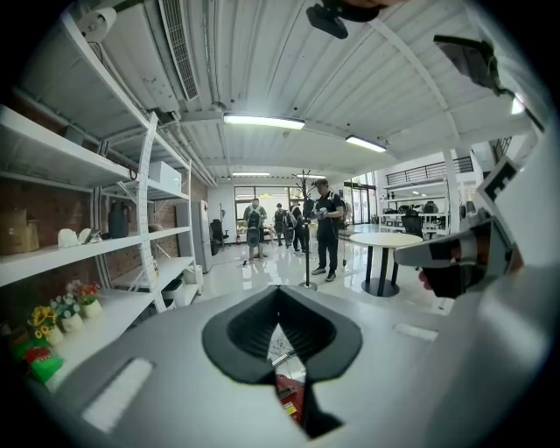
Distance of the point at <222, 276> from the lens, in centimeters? I'd estimate 224.8cm.
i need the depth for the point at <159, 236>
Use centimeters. It's 86.6cm away.
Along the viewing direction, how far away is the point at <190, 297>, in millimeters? The camera is 1274mm from the point at <190, 297>.
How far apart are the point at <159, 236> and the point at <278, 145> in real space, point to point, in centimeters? Best guess: 304.6cm.
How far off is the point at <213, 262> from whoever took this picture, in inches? That's 123.1in.
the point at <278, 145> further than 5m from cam No.
